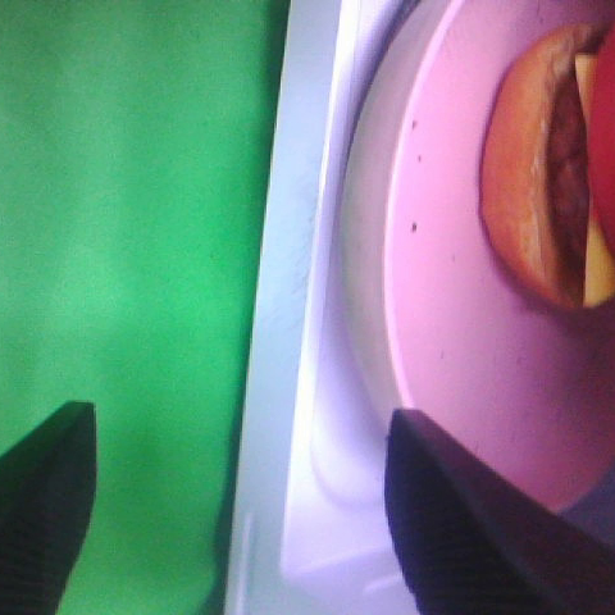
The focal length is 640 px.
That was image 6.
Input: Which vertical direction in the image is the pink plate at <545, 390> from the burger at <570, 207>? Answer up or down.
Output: down
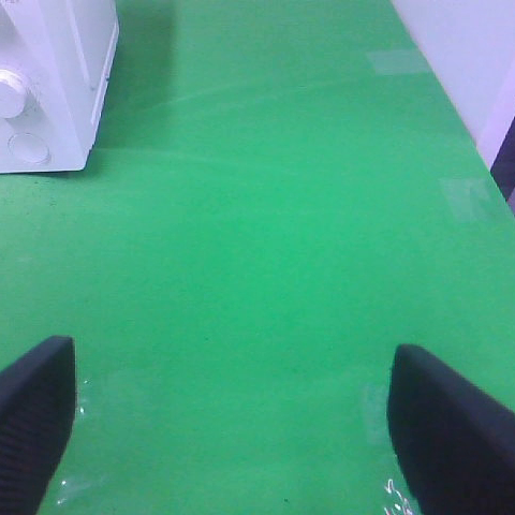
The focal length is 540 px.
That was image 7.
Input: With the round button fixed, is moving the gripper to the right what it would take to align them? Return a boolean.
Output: False
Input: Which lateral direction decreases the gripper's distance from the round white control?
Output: left
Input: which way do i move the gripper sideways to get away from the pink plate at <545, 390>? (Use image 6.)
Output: left
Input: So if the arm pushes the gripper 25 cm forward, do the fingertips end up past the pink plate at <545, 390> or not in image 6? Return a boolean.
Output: True
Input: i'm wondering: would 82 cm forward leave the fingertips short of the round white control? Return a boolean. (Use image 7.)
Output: False
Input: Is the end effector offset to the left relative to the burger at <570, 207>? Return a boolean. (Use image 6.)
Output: True
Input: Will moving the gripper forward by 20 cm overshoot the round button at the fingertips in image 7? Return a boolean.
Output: False
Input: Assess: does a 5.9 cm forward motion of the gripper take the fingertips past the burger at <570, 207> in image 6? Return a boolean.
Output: False
